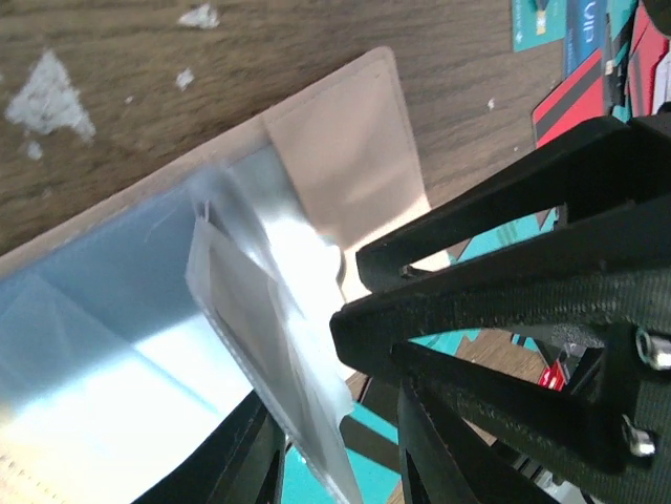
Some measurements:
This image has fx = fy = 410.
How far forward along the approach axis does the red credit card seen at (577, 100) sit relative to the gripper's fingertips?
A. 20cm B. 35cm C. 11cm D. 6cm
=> A. 20cm
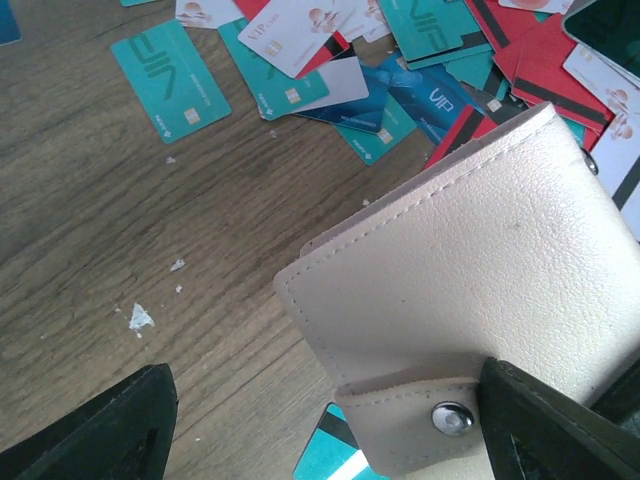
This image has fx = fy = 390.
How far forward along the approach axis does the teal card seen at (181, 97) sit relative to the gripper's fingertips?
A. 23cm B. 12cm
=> A. 23cm
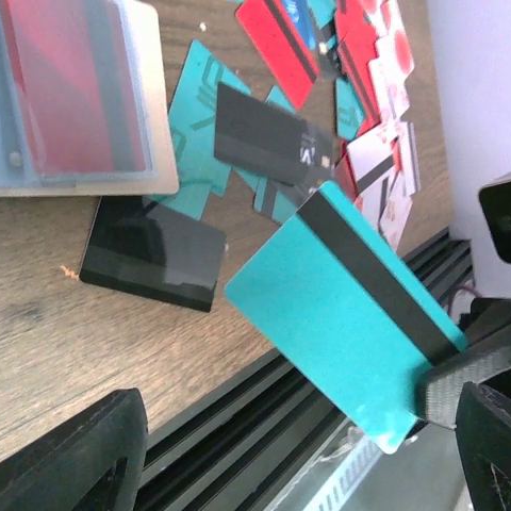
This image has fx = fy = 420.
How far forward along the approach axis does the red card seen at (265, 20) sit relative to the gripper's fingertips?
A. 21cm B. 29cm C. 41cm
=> B. 29cm
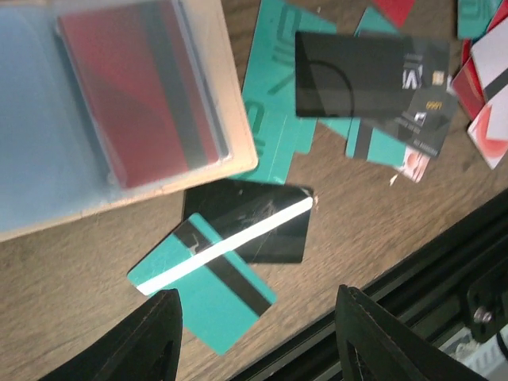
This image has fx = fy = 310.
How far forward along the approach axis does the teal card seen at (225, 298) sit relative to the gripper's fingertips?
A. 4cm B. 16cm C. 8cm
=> C. 8cm
